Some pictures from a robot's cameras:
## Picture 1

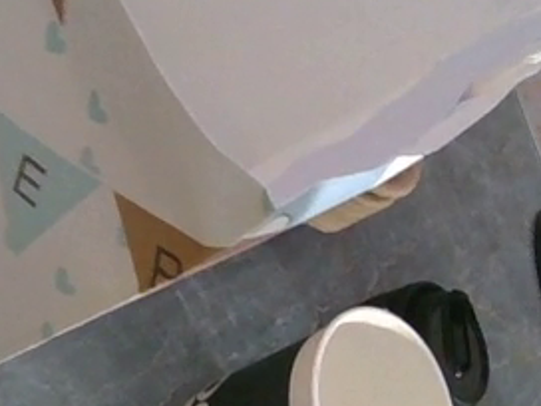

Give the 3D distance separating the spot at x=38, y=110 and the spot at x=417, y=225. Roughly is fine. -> 52 cm
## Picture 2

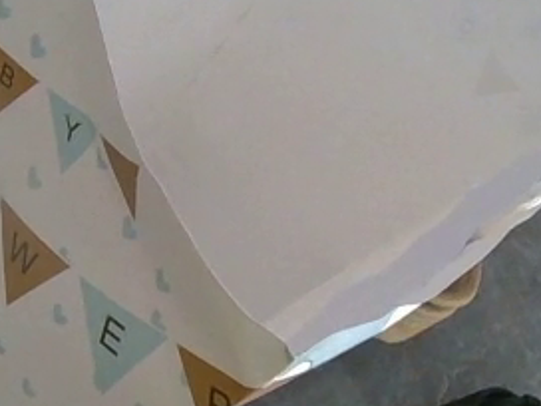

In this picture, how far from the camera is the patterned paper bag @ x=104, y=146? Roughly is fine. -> 11 cm
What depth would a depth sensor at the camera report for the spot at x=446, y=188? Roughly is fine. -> 27 cm
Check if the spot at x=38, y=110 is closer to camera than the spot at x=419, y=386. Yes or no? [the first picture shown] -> Yes
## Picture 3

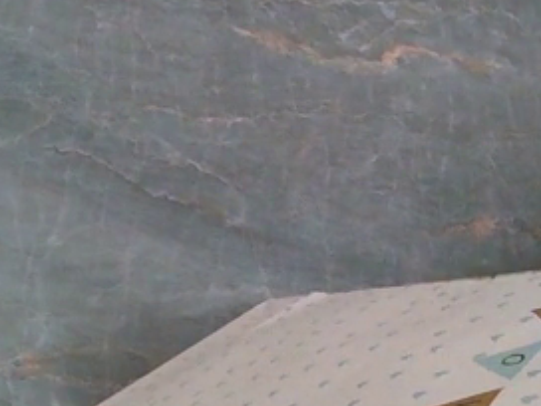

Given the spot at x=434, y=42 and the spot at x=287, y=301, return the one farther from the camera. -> The spot at x=434, y=42
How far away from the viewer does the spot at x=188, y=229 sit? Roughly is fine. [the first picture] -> 8 cm
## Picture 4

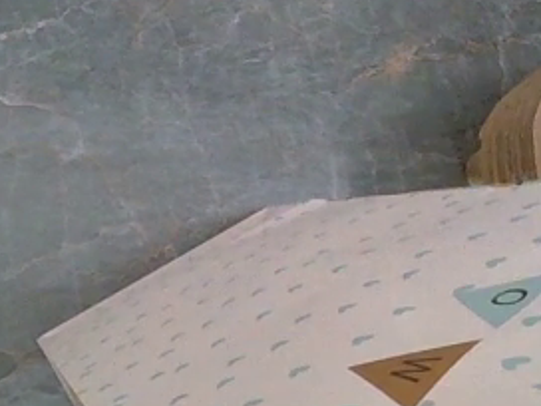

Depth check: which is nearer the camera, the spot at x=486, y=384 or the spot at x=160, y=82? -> The spot at x=486, y=384
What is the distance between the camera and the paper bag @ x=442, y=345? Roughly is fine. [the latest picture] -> 12 cm
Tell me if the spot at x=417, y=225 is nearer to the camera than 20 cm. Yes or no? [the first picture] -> No
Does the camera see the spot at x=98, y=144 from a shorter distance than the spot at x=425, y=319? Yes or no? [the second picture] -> Yes
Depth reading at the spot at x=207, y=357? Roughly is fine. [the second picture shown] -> 10 cm
